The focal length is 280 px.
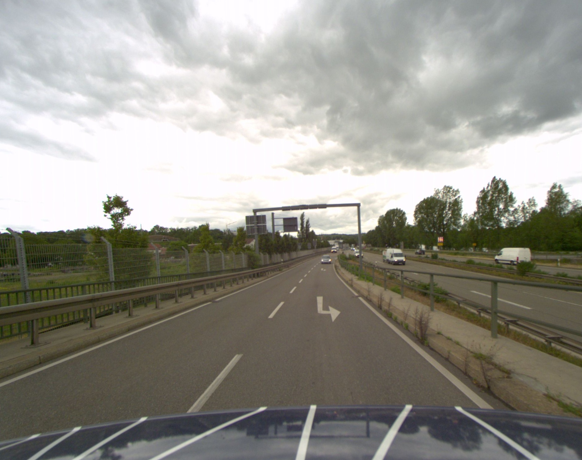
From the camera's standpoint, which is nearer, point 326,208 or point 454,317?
point 454,317

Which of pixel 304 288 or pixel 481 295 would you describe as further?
pixel 481 295

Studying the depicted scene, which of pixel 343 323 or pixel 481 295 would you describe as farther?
pixel 481 295

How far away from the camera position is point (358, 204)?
29783 mm

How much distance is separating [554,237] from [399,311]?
6704 cm

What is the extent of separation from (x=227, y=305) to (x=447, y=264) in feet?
126

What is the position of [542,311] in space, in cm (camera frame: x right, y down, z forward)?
(1360, 436, 1379)

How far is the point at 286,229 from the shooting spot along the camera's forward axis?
1873 inches

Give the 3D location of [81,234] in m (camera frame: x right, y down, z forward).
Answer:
(-7.61, 0.24, 11.06)

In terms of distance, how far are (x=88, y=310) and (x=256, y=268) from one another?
1848 centimetres

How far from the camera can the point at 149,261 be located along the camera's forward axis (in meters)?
10.9

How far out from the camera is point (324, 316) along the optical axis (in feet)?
26.7

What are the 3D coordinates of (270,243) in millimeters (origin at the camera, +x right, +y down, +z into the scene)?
(-2437, 1762, 34722)

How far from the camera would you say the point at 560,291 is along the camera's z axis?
62.6 ft

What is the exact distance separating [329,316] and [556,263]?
46170 mm

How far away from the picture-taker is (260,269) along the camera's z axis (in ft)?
87.2

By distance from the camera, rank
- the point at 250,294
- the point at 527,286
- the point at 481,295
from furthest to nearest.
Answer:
1. the point at 527,286
2. the point at 481,295
3. the point at 250,294

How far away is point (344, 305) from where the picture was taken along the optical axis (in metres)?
9.87

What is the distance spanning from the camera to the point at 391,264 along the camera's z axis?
152ft

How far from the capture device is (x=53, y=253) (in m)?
7.12

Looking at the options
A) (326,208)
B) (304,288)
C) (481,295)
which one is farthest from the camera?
(326,208)

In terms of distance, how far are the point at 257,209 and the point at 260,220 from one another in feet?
3.90

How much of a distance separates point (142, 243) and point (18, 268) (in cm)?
598
